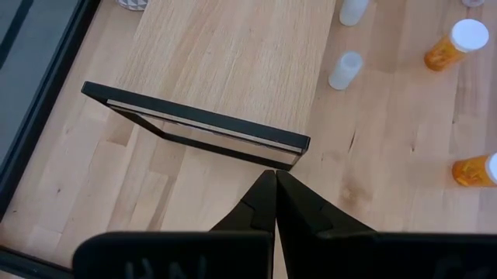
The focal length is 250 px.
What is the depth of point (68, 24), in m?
0.423
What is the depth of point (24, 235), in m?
0.367
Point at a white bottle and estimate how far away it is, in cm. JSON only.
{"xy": [354, 14], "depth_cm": 38.7}
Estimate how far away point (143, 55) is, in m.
0.254
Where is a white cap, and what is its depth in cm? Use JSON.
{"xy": [470, 35], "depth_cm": 32.9}
